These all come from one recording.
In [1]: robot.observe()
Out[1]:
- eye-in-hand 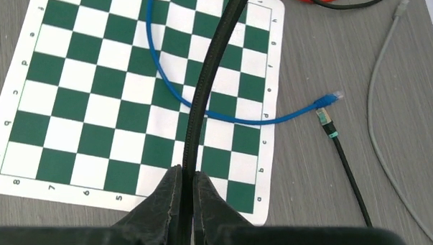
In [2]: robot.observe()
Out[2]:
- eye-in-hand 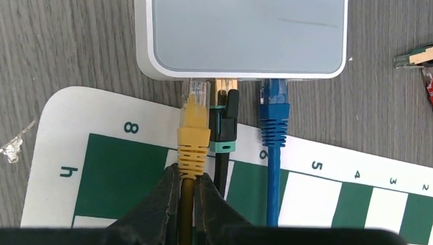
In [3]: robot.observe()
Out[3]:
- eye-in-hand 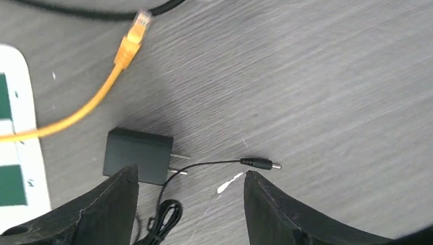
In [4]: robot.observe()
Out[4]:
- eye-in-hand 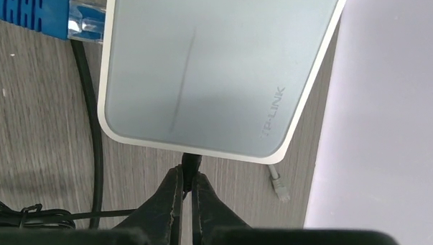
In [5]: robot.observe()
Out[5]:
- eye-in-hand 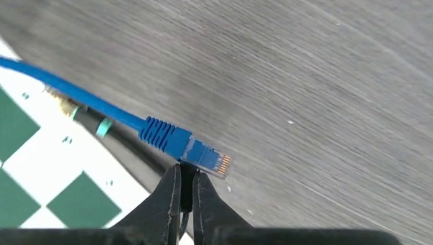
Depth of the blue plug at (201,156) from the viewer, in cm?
About 13.3 centimeters.

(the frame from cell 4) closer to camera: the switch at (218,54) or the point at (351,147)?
The switch at (218,54) is nearer the lens.

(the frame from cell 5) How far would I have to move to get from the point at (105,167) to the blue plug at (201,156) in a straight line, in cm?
I'd say 8.9 centimeters.

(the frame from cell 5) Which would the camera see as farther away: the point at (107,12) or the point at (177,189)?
The point at (107,12), by depth.

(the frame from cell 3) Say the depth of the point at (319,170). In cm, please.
Roughly 26.7 centimeters.

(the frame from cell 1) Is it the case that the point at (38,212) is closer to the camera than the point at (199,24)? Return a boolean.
True

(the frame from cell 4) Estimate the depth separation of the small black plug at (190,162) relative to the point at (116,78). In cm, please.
2.2 centimeters, approximately.

